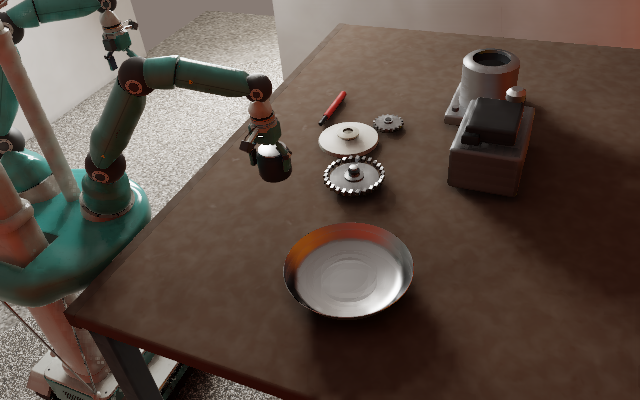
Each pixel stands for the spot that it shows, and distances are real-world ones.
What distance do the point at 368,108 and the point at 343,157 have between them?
37.3 centimetres

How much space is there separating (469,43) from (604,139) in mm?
840

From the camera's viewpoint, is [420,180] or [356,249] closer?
[356,249]

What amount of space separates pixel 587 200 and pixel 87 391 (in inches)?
66.70

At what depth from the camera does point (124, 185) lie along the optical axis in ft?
5.29

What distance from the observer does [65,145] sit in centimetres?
353.2

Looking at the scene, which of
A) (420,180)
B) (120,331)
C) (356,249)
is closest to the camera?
(120,331)

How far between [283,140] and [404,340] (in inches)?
36.15

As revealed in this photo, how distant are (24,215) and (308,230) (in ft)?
2.49

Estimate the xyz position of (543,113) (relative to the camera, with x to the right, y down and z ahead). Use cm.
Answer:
(78.0, -30.2, 192.7)

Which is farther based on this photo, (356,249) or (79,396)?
(79,396)

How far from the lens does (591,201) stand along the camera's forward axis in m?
1.55

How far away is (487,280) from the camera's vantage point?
4.468 feet

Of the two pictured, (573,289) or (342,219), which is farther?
(342,219)

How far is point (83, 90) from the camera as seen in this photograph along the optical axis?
156.75 inches

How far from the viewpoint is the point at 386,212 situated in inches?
62.58

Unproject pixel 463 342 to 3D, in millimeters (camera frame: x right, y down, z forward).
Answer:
(319, 317, 1229)

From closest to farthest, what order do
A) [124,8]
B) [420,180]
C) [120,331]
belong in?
[120,331] < [420,180] < [124,8]

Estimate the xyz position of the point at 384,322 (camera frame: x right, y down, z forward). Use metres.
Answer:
(0.151, 0.286, 1.289)

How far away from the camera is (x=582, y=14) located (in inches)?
109.46

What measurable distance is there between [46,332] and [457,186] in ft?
4.48

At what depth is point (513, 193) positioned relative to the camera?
1577 mm

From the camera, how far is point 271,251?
4.933 feet
